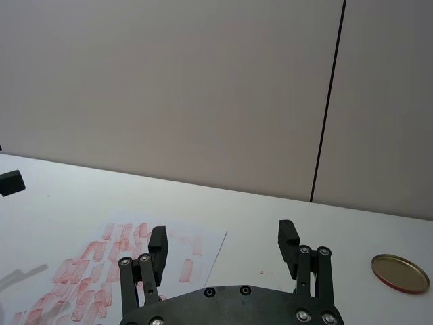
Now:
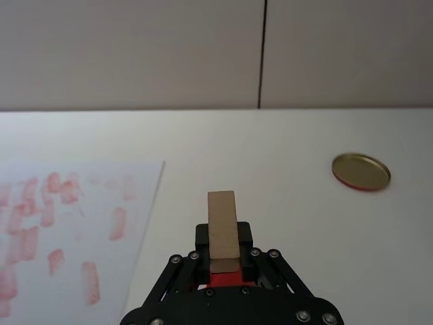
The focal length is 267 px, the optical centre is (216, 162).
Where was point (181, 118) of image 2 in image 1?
[245, 199]
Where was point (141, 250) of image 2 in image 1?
hidden
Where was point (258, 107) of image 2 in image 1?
[310, 201]
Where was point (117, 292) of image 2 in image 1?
hidden
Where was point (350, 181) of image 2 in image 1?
[388, 280]
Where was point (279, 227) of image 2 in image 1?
hidden
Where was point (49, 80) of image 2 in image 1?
[153, 155]
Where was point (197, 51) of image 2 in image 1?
[266, 151]
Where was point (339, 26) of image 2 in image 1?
[383, 148]
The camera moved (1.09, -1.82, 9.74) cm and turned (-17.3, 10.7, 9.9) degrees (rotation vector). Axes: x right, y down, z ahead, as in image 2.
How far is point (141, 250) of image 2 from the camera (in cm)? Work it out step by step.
Match in image 1: hidden, so can't triangulate
Depth by eye ~ 26.2 cm
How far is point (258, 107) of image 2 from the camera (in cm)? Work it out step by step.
Match in image 1: (310, 201)
Lens distortion: small
Without the rotation = (310, 201) rotated by (17.3, -10.7, -9.9) degrees = (256, 108)
Shift in x = 256 - 258 = -2 px, too small to triangulate
Depth by eye ~ 44.0 cm
